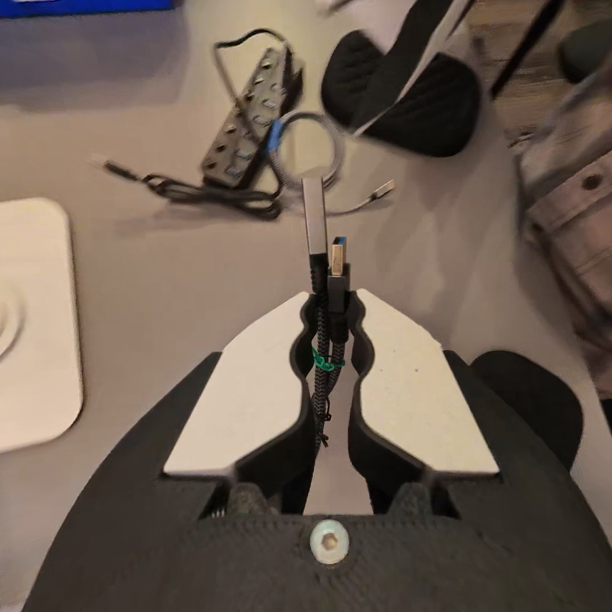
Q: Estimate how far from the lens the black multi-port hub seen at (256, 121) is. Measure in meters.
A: 0.346 meters
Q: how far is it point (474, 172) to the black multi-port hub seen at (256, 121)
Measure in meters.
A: 0.251 meters
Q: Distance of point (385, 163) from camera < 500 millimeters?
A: yes
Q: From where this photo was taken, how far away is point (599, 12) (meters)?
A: 1.435 meters
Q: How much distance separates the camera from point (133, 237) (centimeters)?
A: 33.8 centimeters
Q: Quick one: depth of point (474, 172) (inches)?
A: 14.3 inches
